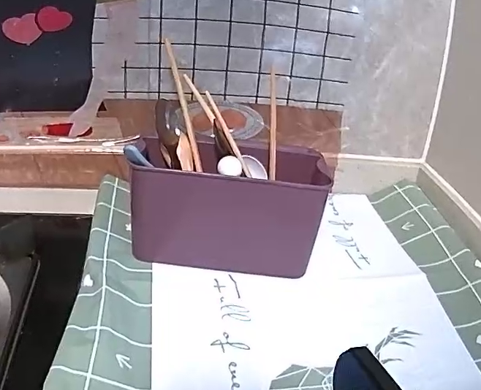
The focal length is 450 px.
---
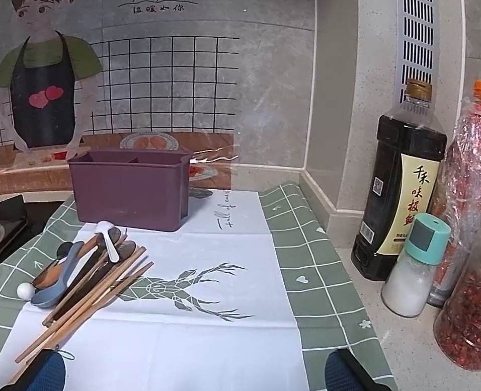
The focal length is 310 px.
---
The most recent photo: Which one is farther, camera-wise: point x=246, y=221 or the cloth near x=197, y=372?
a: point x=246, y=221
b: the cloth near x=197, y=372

a

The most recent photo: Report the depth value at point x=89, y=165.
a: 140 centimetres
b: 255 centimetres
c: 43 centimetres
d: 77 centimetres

c

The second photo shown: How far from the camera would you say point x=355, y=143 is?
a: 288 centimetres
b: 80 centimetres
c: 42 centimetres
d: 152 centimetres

c

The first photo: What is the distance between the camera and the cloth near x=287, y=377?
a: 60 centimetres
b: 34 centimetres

b

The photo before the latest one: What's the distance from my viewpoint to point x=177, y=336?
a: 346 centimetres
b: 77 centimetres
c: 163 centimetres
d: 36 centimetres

d

